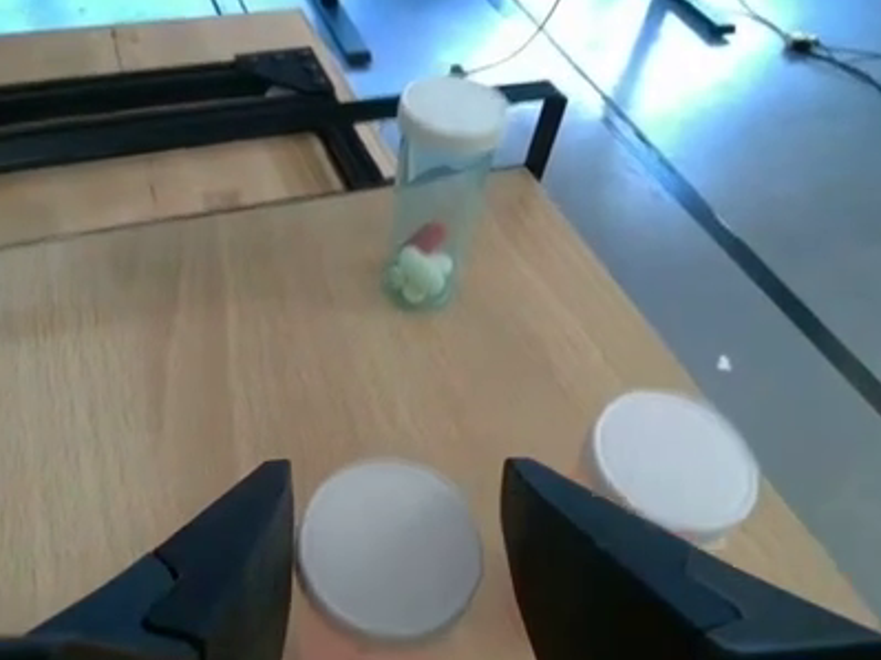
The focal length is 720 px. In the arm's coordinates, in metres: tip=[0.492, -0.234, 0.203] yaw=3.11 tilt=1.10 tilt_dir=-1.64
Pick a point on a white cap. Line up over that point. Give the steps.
White cap: at (387, 537)
Where the gripper would land: (411, 487)
Gap right in the image ≈ -0.004 m
Gap up in the image ≈ -0.010 m
Image right, in the arm's axes = (cos(yaw), sin(yaw)) = (cos(3.11), sin(3.11)) = (-1.000, 0.032)
Image up, in the arm's axes = (-sin(yaw), cos(yaw)) = (-0.032, -1.000)
Move = gap right × image right + gap up × image up = -0.004 × (-1.000, 0.032) + (-0.010) × (-0.032, -1.000) = (0.004, 0.010) m
New position = tip + move = (0.492, -0.234) + (0.004, 0.010) = (0.496, -0.224) m
Length of the move = √(0.004² + 0.010²) = 0.011 m
Already lined up (within 0.02 m)? 0.011 < 0.02, so yes
